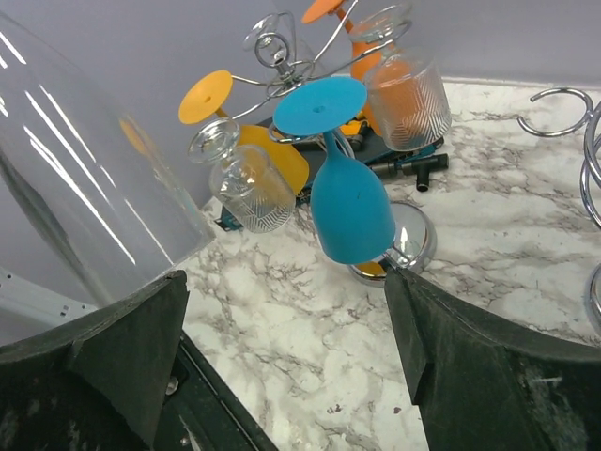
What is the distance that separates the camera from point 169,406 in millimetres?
622

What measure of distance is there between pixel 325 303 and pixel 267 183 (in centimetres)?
28.1

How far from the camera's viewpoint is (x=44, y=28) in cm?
66.1

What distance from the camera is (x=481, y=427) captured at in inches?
2.91

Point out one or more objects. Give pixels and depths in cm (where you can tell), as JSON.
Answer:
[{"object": "blue glass", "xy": [347, 201]}, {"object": "loaded rack", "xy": [283, 70], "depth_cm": 36.3}]

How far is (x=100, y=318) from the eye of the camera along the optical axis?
0.094 m

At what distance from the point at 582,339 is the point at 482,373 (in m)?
0.433

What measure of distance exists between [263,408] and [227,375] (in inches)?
3.71

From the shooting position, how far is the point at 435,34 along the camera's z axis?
0.699 meters

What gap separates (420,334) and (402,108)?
0.267 metres

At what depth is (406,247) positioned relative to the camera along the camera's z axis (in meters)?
0.563

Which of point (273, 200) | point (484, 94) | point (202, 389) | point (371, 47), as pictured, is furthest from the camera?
point (484, 94)

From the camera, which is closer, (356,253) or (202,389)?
(356,253)

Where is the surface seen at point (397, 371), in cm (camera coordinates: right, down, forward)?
(12.2, 18.5, 47.4)

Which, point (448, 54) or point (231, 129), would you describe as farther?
point (448, 54)

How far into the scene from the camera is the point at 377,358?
496 millimetres

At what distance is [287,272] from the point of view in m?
0.663

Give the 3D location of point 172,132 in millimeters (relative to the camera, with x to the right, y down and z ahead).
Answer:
(-309, -227, 864)
